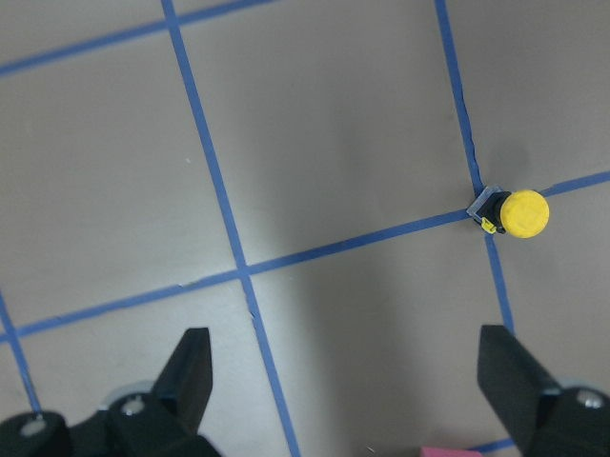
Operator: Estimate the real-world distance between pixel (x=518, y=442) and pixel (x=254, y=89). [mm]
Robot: Straight-line distance, pixel (x=518, y=442) to pixel (x=254, y=89): 368 mm.
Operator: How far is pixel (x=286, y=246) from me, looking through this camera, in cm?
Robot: The camera sees pixel (x=286, y=246) at a depth of 43.2 cm.
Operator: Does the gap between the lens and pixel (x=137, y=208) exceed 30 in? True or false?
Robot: false
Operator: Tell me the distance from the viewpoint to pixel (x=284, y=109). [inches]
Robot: Pixel (x=284, y=109) sits 16.5 in from the camera.
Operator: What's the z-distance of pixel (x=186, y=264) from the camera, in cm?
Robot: The camera sees pixel (x=186, y=264) at a depth of 43.3 cm.
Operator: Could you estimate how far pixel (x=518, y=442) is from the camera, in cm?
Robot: Measured from the camera, pixel (x=518, y=442) is 11.6 cm away.
